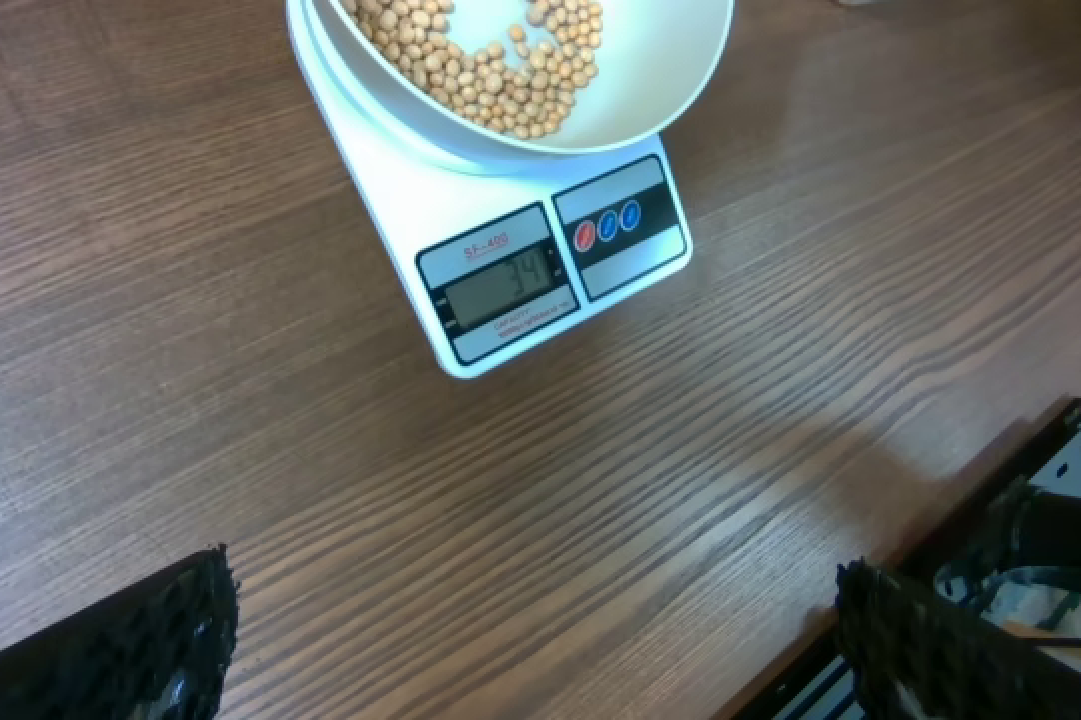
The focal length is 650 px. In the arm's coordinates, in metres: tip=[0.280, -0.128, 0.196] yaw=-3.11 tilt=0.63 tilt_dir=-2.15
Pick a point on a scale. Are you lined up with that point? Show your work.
Scale: at (531, 241)
Spot straight below the gripper: (366, 456)
Gap right in the image ~ 0.070 m
Gap up in the image ~ 0.100 m
Image right, in the arm's axes = (cos(yaw), sin(yaw)) = (cos(-3.11), sin(-3.11)) = (-1.000, -0.032)
Image up, in the arm's axes = (-sin(yaw), cos(yaw)) = (0.032, -1.000)
Move = gap right * image right + gap up * image up = 0.070 * (-1.000, -0.032) + 0.100 * (0.032, -1.000) = (-0.067, -0.102) m
Target = tip + move = (0.280, -0.128) + (-0.067, -0.102) = (0.213, -0.230) m
Distance to move = sqrt((-0.067)**2 + (-0.102)**2) = 0.122 m
Lined up (within 0.02 m)? 0.122 >= 0.02, so no
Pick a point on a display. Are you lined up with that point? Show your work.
Display: at (503, 287)
Spot straight below the gripper: (366, 456)
Gap right in the image ~ 0.057 m
Gap up in the image ~ 0.078 m
Image right, in the arm's axes = (cos(yaw), sin(yaw)) = (cos(-3.11), sin(-3.11)) = (-1.000, -0.032)
Image up, in the arm's axes = (-sin(yaw), cos(yaw)) = (0.032, -1.000)
Move = gap right * image right + gap up * image up = 0.057 * (-1.000, -0.032) + 0.078 * (0.032, -1.000) = (-0.055, -0.080) m
Target = tip + move = (0.280, -0.128) + (-0.055, -0.080) = (0.225, -0.208) m
Distance to move = sqrt((-0.055)**2 + (-0.080)**2) = 0.097 m
Lined up (within 0.02 m)? 0.097 >= 0.02, so no
